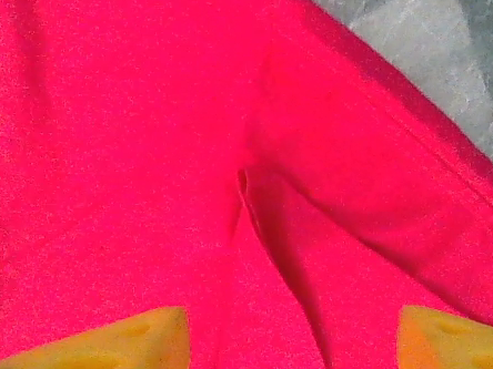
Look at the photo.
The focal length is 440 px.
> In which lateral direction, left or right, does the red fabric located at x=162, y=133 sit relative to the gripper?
left
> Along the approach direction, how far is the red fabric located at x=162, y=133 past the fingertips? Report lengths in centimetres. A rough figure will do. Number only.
10
